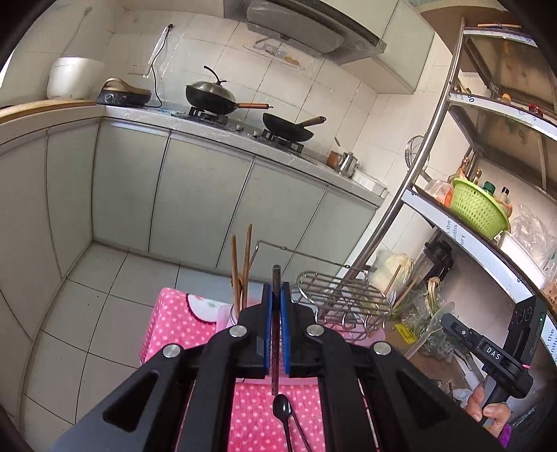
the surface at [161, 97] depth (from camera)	41 inches
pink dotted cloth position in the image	[174, 320]
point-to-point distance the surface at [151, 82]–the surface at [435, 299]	74 inches
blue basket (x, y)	not visible
